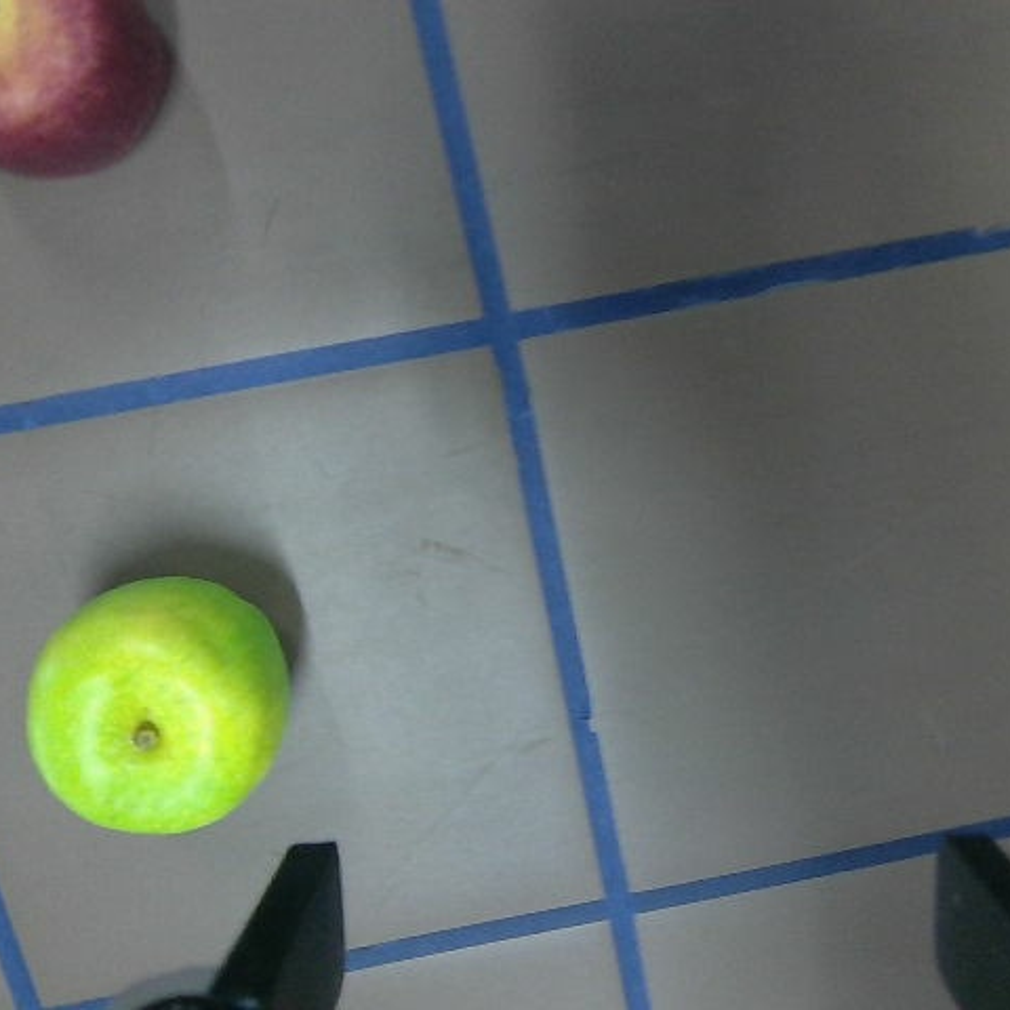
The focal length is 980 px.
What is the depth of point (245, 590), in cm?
36.1
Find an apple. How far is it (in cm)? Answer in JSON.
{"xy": [160, 684], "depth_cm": 29.7}
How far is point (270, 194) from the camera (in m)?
0.33
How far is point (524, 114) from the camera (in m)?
0.33
